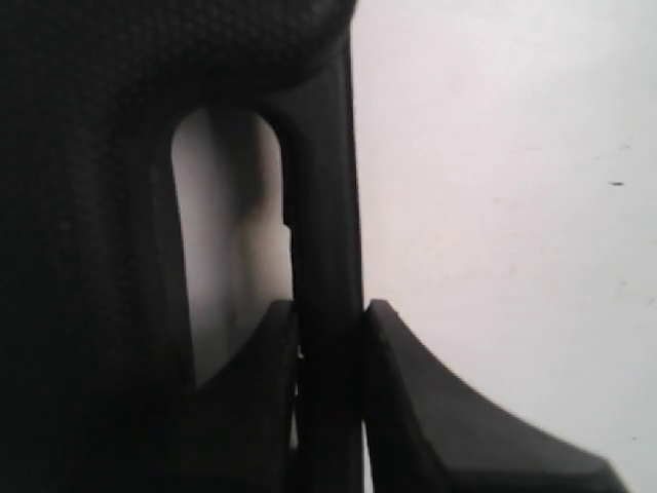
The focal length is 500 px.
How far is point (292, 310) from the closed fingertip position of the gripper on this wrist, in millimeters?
19

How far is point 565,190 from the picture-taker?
0.489 ft

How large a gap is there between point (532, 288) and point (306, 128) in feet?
0.310

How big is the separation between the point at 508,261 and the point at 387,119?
5.7 cm

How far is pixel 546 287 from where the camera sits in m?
0.155

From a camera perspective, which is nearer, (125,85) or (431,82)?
(125,85)

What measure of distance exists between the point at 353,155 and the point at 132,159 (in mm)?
43

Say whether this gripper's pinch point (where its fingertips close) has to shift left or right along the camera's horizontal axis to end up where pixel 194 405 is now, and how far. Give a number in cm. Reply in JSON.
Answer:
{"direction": "left", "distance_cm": 2.0}

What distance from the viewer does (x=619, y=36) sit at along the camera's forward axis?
141mm

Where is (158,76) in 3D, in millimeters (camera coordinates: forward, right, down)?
(77, -25, -22)

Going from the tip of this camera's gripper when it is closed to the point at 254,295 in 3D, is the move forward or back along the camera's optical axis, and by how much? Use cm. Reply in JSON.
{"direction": "forward", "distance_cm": 1.9}

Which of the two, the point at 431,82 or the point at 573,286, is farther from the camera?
the point at 573,286

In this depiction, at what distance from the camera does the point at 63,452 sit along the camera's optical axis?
85mm

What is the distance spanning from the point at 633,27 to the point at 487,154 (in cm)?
5.3

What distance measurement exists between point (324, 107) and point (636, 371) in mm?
143

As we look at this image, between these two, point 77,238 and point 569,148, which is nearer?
point 77,238

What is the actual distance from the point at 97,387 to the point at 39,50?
0.173 ft

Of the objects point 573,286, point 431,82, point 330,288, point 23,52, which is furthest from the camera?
point 573,286

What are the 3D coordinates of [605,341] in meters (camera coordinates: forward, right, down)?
(0.163, 0.089, 0.038)

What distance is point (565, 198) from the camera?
0.150 meters

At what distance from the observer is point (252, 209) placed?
0.436ft

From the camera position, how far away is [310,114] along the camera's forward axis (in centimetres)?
9.8

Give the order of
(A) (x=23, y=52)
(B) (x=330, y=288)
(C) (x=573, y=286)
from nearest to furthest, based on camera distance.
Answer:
1. (A) (x=23, y=52)
2. (B) (x=330, y=288)
3. (C) (x=573, y=286)

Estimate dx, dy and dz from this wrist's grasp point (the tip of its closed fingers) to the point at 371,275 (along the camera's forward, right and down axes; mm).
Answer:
(24, 11, -17)

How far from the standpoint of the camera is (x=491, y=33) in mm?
135

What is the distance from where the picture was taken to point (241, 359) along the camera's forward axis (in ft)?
0.287

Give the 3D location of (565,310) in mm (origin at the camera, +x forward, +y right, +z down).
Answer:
(158, 74, 27)
